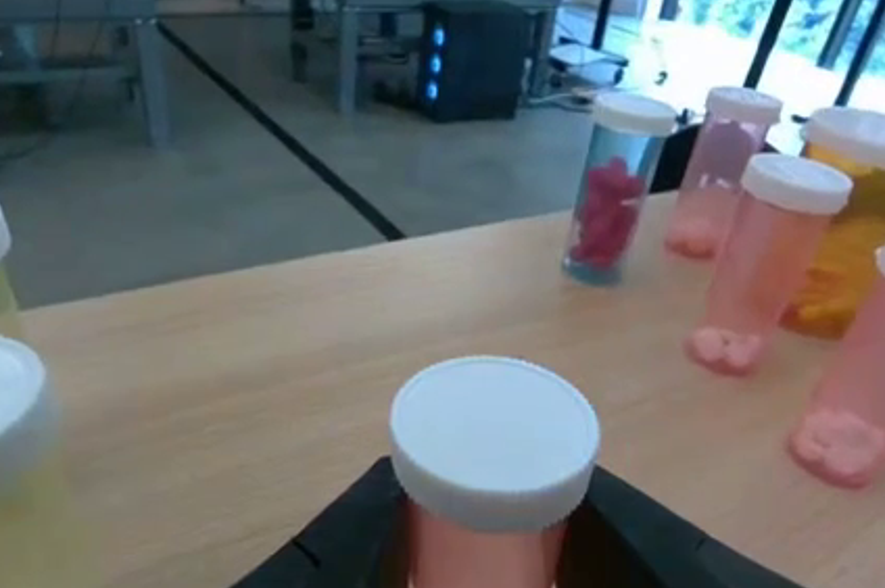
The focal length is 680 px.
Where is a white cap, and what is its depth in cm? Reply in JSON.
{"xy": [495, 426], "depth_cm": 8.2}
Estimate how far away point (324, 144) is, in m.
2.817
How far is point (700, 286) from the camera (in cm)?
25.0
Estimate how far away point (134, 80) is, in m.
2.718
